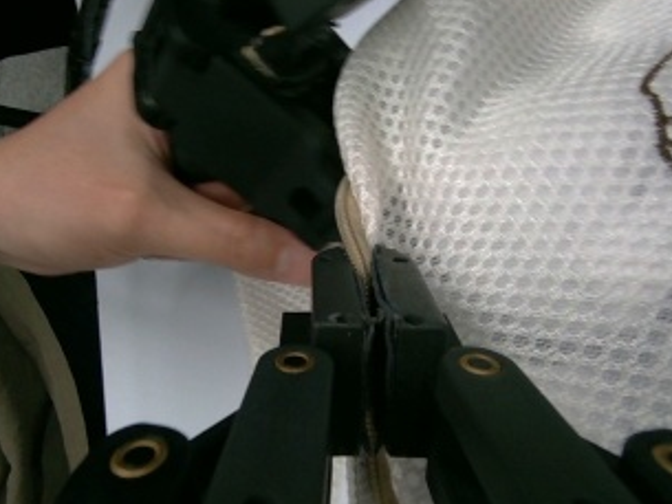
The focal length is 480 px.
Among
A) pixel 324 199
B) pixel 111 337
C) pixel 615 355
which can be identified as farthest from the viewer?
pixel 111 337

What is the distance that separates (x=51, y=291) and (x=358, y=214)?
0.34 meters

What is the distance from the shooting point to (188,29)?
11.6 centimetres

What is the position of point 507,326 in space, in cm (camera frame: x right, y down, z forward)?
(4.1, 1.8, 11.7)

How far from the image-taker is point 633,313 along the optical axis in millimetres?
103

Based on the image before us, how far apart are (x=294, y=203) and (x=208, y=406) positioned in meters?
0.12

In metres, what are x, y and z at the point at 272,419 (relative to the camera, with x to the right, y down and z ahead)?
(-0.008, 0.020, 0.058)

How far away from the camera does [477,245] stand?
0.405ft

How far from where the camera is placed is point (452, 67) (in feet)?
0.47

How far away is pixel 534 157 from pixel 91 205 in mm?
129

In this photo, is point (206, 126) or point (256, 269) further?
point (256, 269)

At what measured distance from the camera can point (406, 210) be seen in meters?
0.13

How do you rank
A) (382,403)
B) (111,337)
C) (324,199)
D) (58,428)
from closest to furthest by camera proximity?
(382,403)
(324,199)
(111,337)
(58,428)

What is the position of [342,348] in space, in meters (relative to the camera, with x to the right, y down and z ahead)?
(0.001, 0.016, 0.078)

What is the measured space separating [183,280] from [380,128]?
14.7 cm

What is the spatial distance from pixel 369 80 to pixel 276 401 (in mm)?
100

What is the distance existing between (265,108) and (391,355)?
3.04 inches

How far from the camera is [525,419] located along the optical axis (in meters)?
0.06

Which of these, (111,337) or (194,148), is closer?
(194,148)

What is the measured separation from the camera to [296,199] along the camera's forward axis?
0.14m

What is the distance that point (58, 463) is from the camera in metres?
0.31

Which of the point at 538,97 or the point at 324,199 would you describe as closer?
the point at 324,199

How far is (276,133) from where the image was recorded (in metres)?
0.13
